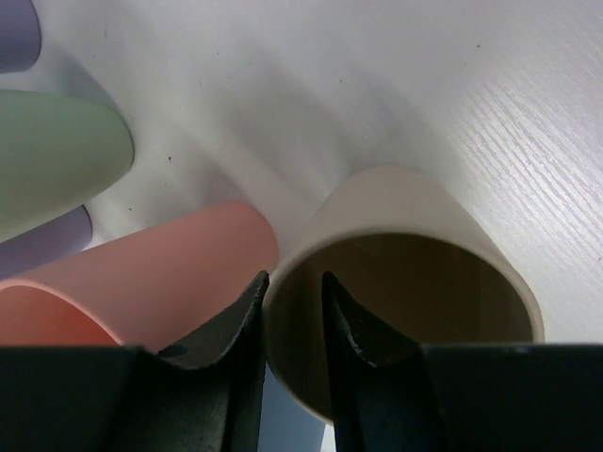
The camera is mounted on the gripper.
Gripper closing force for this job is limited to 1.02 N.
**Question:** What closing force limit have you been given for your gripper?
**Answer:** The closing force limit is 1.02 N.

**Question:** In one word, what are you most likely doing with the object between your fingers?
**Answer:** Grasping

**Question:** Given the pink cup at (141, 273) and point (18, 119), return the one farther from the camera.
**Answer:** Point (18, 119).

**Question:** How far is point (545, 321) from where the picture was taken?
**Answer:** 196 mm.

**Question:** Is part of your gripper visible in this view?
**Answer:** Yes, its black fingers are visible.

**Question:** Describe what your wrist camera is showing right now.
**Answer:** A black two-fingered gripper is at the rim of a beige cup, with green, pink, purple and blue cups lying nearby on a pale surface.

